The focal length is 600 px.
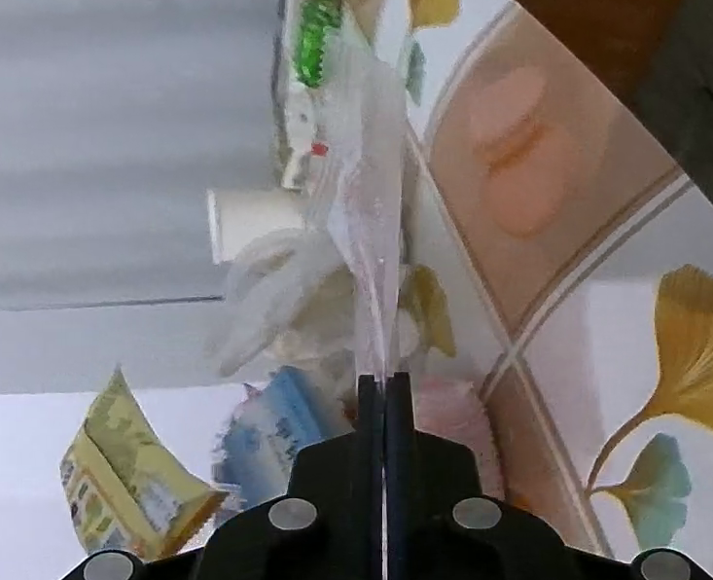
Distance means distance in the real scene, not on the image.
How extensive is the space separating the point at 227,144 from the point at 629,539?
4.399 ft

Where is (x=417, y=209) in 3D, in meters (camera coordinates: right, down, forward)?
(0.027, -0.035, 0.260)

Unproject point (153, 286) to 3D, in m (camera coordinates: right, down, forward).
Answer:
(-0.577, -0.005, 1.639)

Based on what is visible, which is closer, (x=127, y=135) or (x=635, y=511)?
(x=635, y=511)

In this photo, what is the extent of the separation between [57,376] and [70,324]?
0.178m

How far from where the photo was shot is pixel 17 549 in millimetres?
1571

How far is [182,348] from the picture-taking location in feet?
5.104

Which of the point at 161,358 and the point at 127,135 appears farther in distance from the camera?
the point at 161,358

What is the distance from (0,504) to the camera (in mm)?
1641

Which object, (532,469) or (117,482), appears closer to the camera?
(532,469)

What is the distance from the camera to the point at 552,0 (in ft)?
1.890

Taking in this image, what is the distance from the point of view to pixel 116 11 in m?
1.058

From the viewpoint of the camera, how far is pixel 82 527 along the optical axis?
0.963ft

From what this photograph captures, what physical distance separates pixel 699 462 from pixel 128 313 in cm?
165.1

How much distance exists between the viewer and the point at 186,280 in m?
1.647

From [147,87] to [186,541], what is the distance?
1165 millimetres

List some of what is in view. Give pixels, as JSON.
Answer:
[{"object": "clear plastic wrapper", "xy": [368, 185]}]

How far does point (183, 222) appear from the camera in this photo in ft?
4.924
